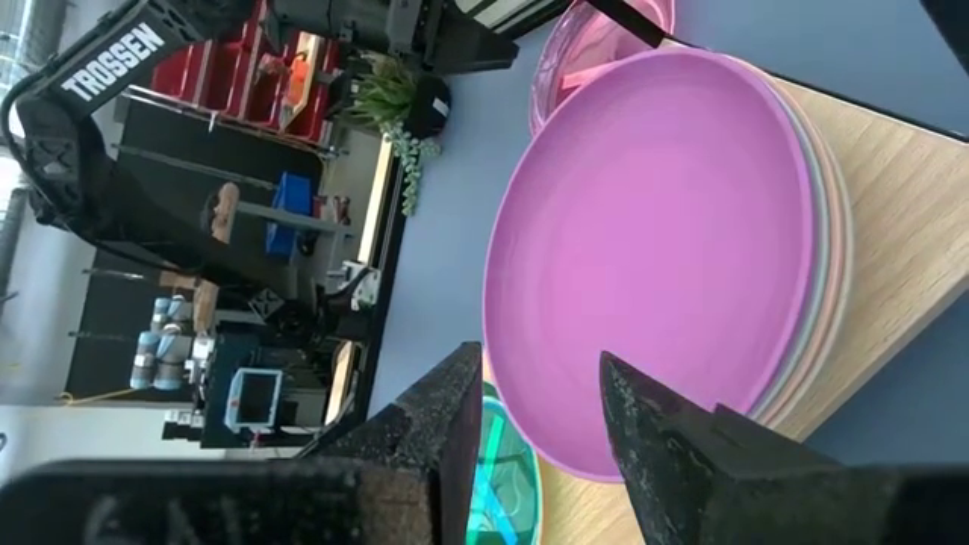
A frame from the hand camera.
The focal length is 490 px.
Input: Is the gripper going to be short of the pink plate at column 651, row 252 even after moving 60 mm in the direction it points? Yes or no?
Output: Yes
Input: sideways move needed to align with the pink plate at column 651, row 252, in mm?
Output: right: 69
